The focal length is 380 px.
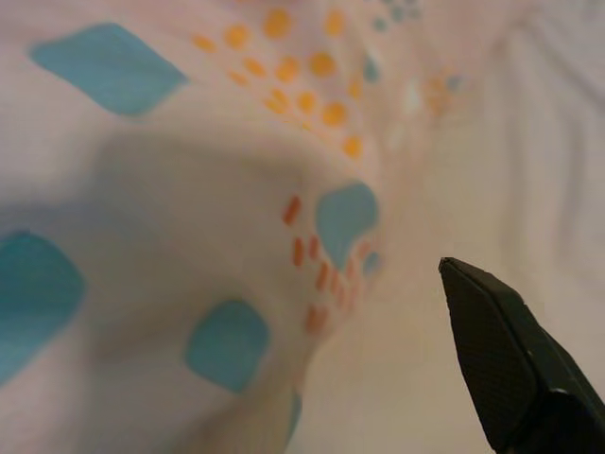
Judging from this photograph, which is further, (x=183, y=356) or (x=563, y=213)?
(x=563, y=213)

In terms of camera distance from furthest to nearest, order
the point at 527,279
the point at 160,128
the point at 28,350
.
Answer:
the point at 527,279
the point at 160,128
the point at 28,350

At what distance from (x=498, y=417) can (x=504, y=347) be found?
0.59 inches

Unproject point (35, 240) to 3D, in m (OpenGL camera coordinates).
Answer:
(-0.052, -0.004, -0.073)

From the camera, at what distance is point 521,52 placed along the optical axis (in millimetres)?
397

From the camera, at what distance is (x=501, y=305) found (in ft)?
0.268

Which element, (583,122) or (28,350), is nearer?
(28,350)

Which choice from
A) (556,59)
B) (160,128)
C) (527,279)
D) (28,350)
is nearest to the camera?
(28,350)

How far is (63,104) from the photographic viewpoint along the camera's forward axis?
0.269 ft

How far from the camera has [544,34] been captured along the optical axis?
1.339 feet

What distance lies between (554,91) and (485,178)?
0.134 meters

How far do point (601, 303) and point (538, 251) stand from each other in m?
0.054

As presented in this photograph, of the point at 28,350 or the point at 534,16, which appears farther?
the point at 534,16

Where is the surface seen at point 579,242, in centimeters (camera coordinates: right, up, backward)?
(22.1, -1.8, -30.2)

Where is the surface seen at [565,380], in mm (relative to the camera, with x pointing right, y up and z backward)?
(47, -29, -67)

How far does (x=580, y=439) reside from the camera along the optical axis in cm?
6.4

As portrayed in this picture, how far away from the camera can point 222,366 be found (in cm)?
8.8

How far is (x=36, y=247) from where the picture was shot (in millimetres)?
73

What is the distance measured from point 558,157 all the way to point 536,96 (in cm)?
7.3

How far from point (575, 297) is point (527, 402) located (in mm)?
267

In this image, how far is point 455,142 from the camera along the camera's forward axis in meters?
0.347

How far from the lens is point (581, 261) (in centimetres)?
29.4

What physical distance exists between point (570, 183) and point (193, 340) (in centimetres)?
35.7
